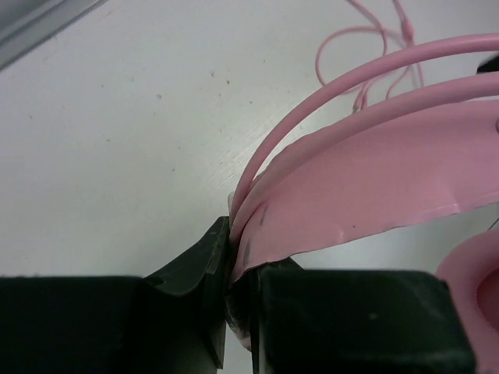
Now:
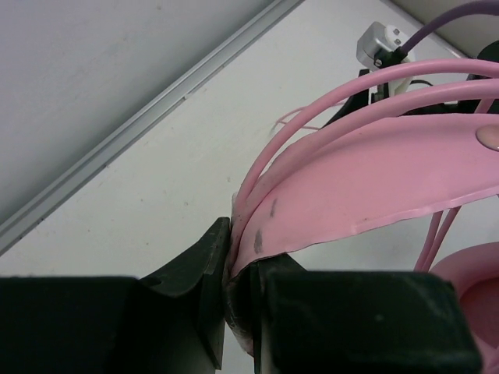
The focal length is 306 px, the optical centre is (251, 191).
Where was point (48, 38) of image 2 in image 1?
out of view
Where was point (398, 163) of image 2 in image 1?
moved
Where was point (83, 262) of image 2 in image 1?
[22, 153]
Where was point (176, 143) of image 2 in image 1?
[151, 18]
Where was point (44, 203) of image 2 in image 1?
out of view
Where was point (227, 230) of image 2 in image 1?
on the gripper
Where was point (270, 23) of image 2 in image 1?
out of view
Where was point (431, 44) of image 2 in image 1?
out of view
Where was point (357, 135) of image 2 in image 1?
moved
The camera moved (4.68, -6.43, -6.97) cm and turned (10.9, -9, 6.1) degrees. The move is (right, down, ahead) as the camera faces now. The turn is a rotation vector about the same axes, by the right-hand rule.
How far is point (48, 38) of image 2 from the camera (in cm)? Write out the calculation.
In image 1: out of view, so can't triangulate
Estimated depth ≈ 40.8 cm
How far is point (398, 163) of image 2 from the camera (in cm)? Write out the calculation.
In image 1: it moved, so can't triangulate
Estimated depth ≈ 9.5 cm
